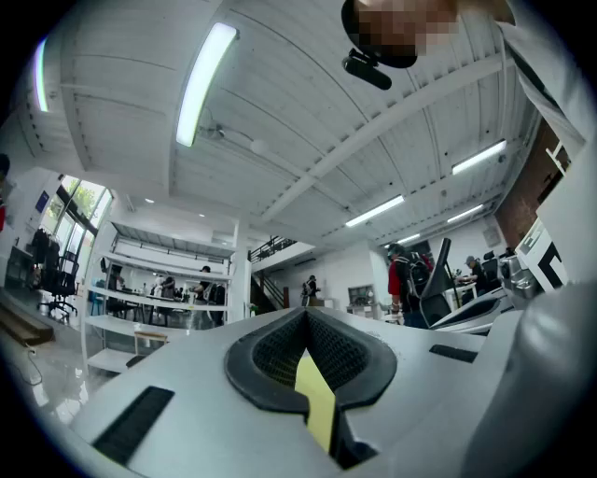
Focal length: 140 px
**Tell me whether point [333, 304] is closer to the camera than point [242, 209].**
No

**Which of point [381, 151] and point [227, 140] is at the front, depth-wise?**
Point [227, 140]

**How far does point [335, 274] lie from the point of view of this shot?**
About 5.60 m

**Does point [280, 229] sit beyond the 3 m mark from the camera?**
Yes

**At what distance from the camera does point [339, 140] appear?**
About 1.76 m

